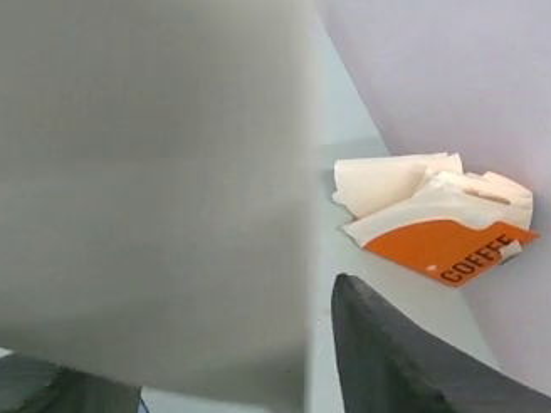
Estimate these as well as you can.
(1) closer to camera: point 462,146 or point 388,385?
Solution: Point 388,385
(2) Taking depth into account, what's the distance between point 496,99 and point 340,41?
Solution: 254 millimeters
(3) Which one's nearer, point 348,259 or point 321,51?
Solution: Point 348,259
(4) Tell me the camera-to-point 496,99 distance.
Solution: 716 millimeters
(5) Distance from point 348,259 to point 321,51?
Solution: 311 millimeters
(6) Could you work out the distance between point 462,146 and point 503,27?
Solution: 134 millimeters
